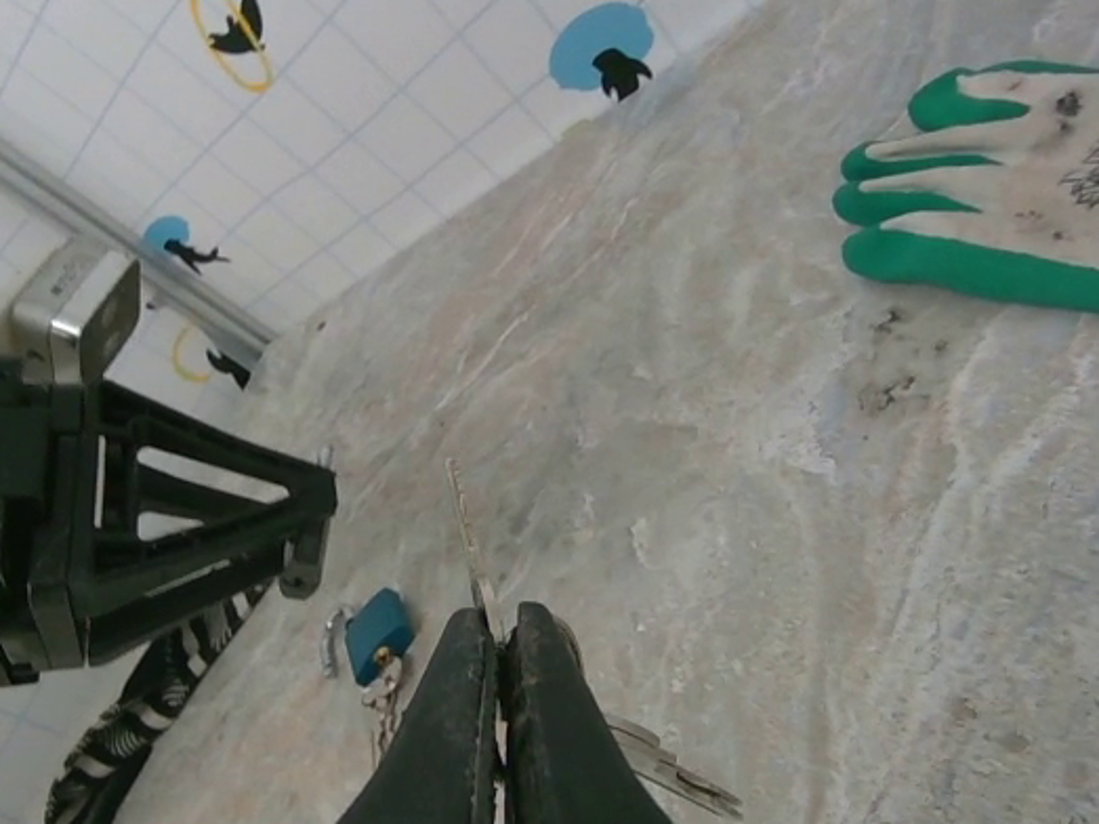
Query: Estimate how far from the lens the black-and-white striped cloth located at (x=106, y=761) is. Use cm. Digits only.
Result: 54.4
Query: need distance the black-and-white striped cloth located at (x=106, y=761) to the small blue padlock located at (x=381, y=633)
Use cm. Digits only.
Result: 28.3
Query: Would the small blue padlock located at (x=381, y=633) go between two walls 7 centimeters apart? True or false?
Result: True.
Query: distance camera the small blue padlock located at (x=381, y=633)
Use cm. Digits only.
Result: 40.1
